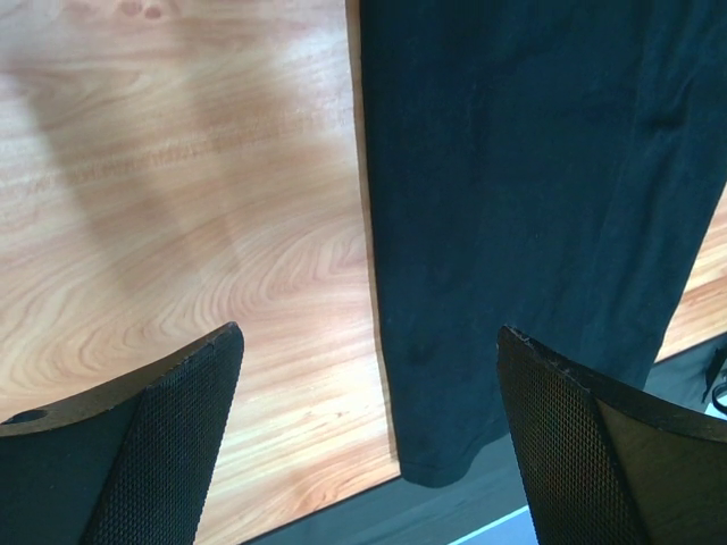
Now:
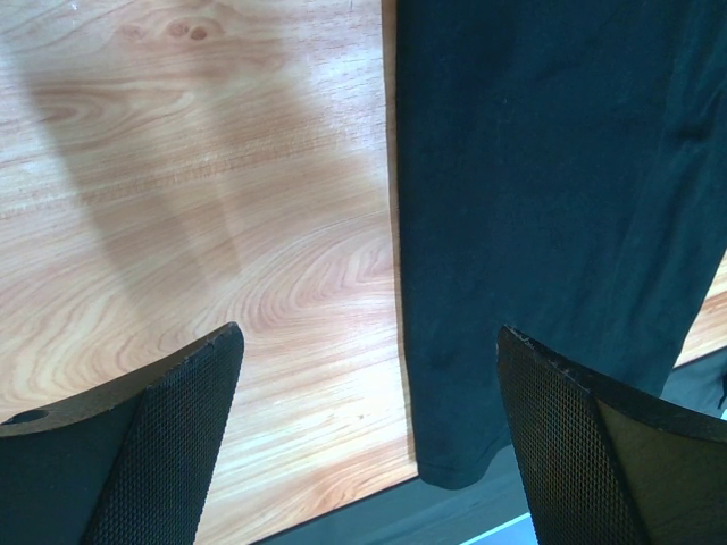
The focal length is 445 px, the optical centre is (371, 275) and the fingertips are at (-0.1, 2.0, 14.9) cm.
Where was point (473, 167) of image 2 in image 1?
[444, 154]
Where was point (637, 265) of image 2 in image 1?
[616, 256]
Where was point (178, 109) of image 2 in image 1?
[136, 91]
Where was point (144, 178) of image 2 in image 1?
[102, 164]
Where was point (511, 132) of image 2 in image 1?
[482, 118]
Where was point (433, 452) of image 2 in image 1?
[415, 451]
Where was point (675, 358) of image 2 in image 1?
[656, 351]
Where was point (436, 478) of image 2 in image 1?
[419, 477]
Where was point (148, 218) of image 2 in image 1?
[108, 207]
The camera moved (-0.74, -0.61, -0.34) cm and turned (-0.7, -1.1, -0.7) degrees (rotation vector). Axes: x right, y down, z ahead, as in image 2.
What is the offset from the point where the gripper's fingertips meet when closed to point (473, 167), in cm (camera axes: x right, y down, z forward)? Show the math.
Match in image 1: (444, 154)
Lens distortion: small
Without the rotation = (444, 154) rotated by (0.7, 1.1, 0.7) degrees = (455, 149)
Shift in x = 455 - 473 = -18 px
Pixels from centre = 455 - 371 = 84 px
Depth = (focal length · move right - pixels from centre · move ahead) / shift = (445 · (-0.74) - 84 · (-0.34)) / (-18) = (-329.3 - (-28.56)) / (-18) = -300.74 / (-18) = 16.7 cm
Right of the camera = (x - centre x) · depth / focal length = (473 - 371) · 16.7 / 445 = 3.8 cm
Down from the camera = (y - centre y) · depth / focal length = (167 - 275) · 16.7 / 445 = -4.1 cm
From the fingertips = (right, down, depth) - fingertips = (3.8, -4.1, 16.7) - (-0.1, 2.0, 14.9) = (3.9, -6.1, 1.8) cm
Would the fingertips close on that exact spot? no
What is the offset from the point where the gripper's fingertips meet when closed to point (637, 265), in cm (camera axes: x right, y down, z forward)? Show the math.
Match in image 1: (616, 256)
Lens distortion: small
Without the rotation = (616, 256) rotated by (0.7, 1.1, 0.7) degrees = (628, 253)
Shift in y = 253 - 265 = -12 px
Pixels from centre = 253 - 275 = -22 px
Depth = (focal length · move down - pixels from centre · move ahead) / shift = (445 · (-0.61) - (-22) · (-0.34)) / (-12) = (-271.45 - 7.48) / (-12) = -278.93 / (-12) = 23.2 cm
Right of the camera ≈ 14.1 cm
Down from the camera ≈ -0.6 cm
From the fingertips = (right, down, depth) - fingertips = (14.1, -0.6, 23.2) - (-0.1, 2.0, 14.9) = (14.2, -2.6, 8.3) cm
Would the fingertips close on that exact spot? no
